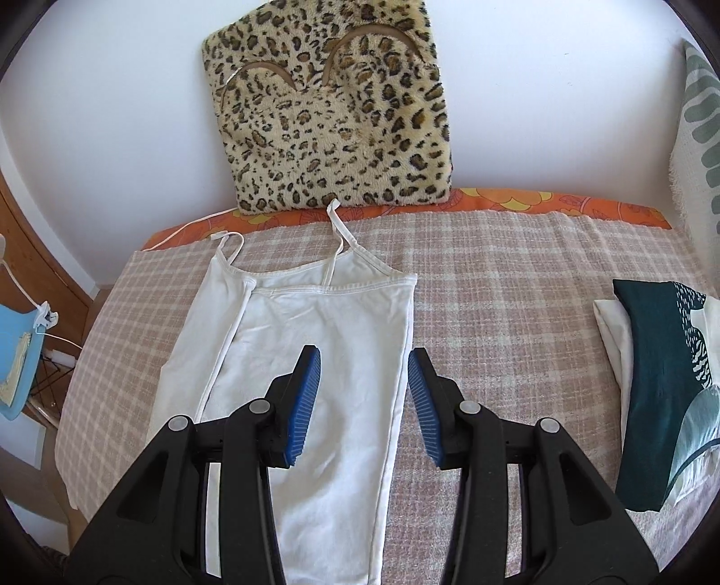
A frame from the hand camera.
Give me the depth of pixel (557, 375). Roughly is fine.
19 cm

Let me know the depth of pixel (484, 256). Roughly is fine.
29 cm

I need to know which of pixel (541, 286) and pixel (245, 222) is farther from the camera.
pixel (245, 222)

